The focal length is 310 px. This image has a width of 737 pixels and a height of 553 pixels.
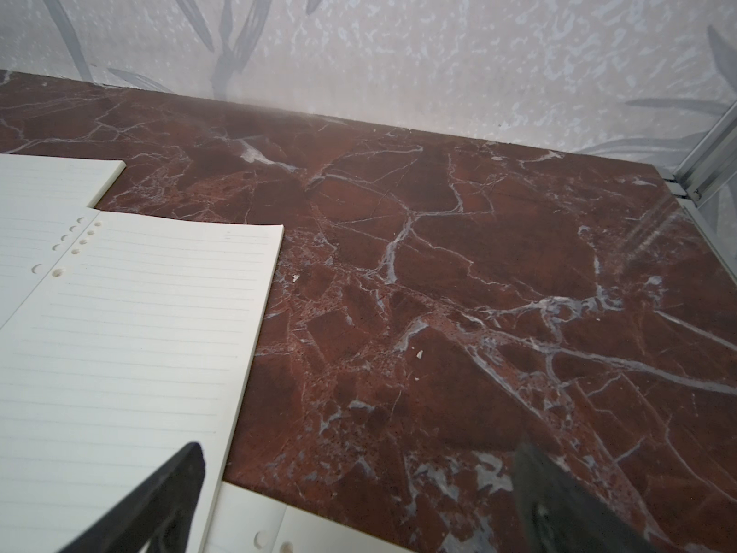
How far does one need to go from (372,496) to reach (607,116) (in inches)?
17.79

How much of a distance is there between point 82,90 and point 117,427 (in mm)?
441

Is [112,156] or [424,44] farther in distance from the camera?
[424,44]

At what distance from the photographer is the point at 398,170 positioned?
32.3 cm

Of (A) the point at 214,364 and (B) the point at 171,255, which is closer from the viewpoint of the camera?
(A) the point at 214,364

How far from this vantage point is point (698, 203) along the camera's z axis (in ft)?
1.25

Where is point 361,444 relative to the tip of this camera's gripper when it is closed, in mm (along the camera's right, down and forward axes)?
(-1, 33, 71)

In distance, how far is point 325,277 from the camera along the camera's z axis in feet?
0.76

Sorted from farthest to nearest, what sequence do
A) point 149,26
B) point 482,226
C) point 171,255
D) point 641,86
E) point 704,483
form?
point 149,26 > point 641,86 > point 482,226 > point 171,255 > point 704,483

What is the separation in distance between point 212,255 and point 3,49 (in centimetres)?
53.0

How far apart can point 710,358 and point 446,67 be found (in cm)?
34.6

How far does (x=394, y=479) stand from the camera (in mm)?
157

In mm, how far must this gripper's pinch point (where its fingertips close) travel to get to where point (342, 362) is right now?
99

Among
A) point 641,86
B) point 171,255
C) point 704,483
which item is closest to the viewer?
point 704,483

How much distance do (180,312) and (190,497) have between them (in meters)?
0.15

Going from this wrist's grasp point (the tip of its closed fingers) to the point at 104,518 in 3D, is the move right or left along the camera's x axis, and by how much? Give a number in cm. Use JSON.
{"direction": "left", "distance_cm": 5.3}

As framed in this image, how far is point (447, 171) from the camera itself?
12.96 inches

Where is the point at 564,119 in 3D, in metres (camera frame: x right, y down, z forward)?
(0.237, -0.178, 0.386)

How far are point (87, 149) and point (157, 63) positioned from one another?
6.84 inches

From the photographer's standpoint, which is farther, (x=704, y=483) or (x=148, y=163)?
(x=148, y=163)

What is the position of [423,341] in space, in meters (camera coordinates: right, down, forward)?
(0.035, 0.040, 0.205)

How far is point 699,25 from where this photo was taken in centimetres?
31.1

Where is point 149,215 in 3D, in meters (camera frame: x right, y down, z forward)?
(-0.186, -0.048, 0.257)

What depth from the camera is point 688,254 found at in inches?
10.83

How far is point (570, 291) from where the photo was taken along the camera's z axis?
240 mm

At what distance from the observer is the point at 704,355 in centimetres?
21.5

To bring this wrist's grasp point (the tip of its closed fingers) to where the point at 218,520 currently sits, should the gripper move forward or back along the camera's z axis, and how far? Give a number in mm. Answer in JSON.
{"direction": "forward", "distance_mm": 44}
